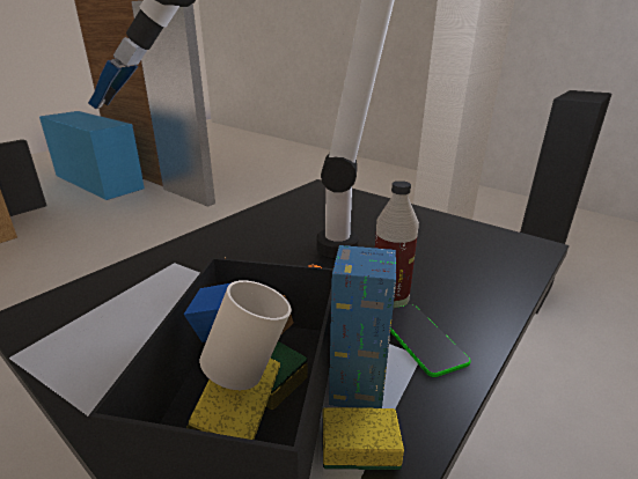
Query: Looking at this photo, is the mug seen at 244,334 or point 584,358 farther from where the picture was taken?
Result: point 584,358
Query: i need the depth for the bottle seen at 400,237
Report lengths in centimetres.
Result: approx. 67 cm
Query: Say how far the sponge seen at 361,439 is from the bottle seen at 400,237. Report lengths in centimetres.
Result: approx. 32 cm
